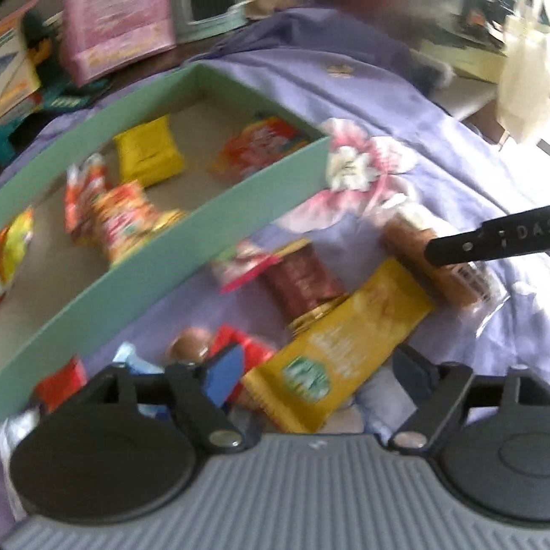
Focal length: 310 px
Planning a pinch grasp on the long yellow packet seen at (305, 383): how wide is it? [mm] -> 47
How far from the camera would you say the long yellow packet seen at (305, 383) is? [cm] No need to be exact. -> 17
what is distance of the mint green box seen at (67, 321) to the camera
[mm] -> 157
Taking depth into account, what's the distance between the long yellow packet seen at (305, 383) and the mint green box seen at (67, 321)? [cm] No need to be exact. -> 16
